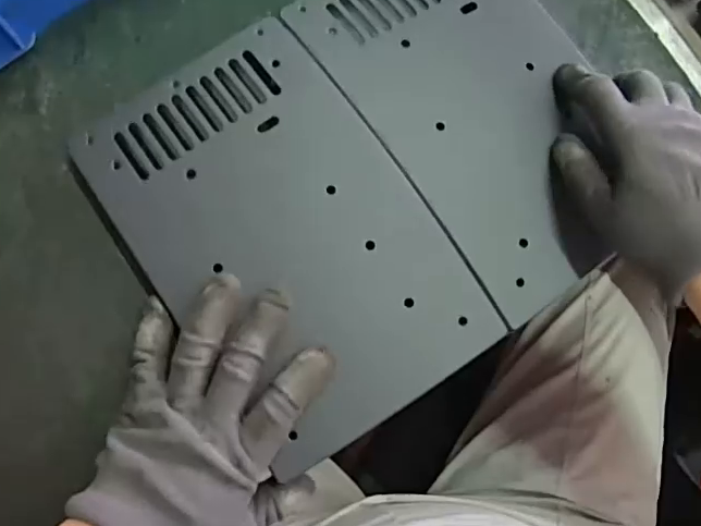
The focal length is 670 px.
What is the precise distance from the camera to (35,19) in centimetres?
37.6

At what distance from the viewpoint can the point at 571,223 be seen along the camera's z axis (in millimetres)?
375

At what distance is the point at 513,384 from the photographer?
56.4 cm

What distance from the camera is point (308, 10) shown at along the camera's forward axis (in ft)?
1.285

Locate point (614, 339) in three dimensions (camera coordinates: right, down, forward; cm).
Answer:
(22.7, 5.6, 53.6)

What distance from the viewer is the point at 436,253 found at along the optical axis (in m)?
0.367

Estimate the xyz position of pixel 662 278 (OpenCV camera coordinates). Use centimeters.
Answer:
(16.5, 0.3, 32.4)

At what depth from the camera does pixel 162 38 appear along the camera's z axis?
0.392 metres

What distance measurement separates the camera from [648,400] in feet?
1.749

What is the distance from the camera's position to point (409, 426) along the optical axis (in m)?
0.612

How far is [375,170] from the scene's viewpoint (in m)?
0.374
